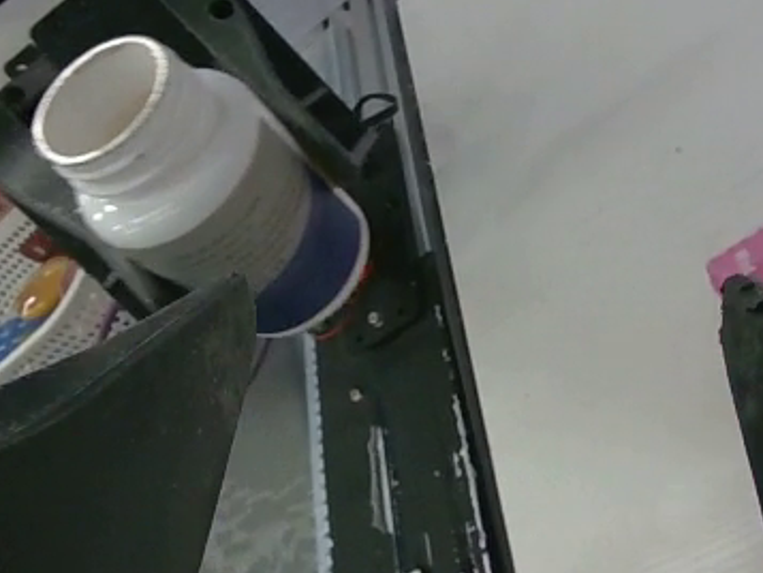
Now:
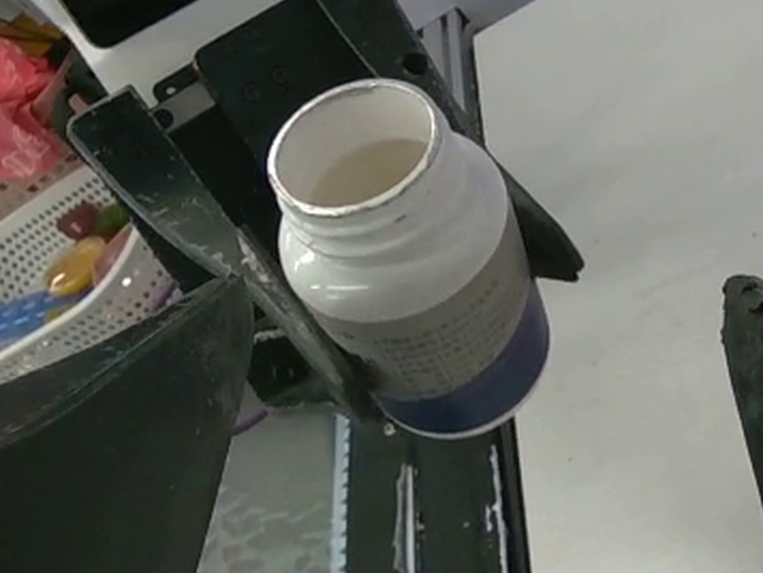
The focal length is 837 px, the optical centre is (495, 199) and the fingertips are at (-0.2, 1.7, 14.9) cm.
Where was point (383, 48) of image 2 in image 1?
out of view
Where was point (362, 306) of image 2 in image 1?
[150, 234]
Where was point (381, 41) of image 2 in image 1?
out of view
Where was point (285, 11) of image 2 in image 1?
out of view
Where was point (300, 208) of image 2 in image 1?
[56, 160]
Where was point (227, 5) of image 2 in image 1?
out of view
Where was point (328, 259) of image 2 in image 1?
[103, 200]
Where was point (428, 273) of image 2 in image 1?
[190, 198]
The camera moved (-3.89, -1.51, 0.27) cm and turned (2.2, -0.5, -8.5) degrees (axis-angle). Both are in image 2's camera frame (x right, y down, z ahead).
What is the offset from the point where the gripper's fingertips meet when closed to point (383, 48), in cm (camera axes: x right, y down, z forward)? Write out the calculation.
Match in image 1: out of view, so can't triangulate
Depth ≈ 23.6 cm
Right of the camera = (x − centre x) × depth / focal length = (383 − 495) × 23.6 / 837 = -3.2 cm
Down from the camera = (y − centre y) × depth / focal length = (48 − 199) × 23.6 / 837 = -4.3 cm
Offset = (right, down, depth) − fingertips = (-3.2, -4.3, 23.6) − (-0.2, 1.7, 14.9) = (-3.0, -6.0, 8.7) cm
Is that point where the fingertips would close? no
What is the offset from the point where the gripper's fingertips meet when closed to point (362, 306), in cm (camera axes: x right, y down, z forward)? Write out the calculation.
Match in image 1: (150, 234)
Lens distortion: small
Without the rotation = (150, 234) rotated by (-2.2, 0.5, 8.5) degrees = (154, 215)
Disparity in x = 154 − 362 = -208 px
Pixels from centre = 154 − 495 = -341 px
Depth = (focal length × move right − pixels from centre × move ahead) / disparity = (837 × (-3.89) − (-341) × 0.27) / (-208) = (-3255.93 − (-92.07)) / (-208) = -3163.86 / (-208) = 15.2 cm
Right of the camera = (x − centre x) × depth / focal length = (362 − 495) × 15.2 / 837 = -2.4 cm
Down from the camera = (y − centre y) × depth / focal length = (306 − 199) × 15.2 / 837 = 1.9 cm
Offset = (right, down, depth) − fingertips = (-2.4, 1.9, 15.2) − (-0.2, 1.7, 14.9) = (-2.2, 0.2, 0.3) cm
Is that point where the fingertips would close? maybe
